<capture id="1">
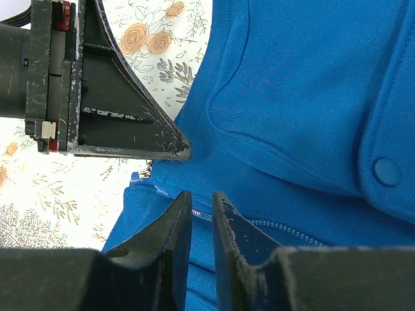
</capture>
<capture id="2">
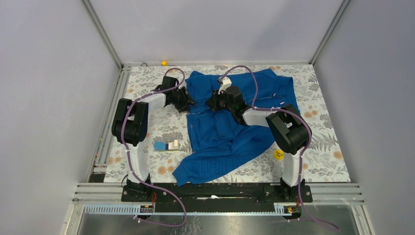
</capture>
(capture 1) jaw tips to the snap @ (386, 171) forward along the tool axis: 0.01 m
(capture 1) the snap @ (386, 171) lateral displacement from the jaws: Right: 0.09 m
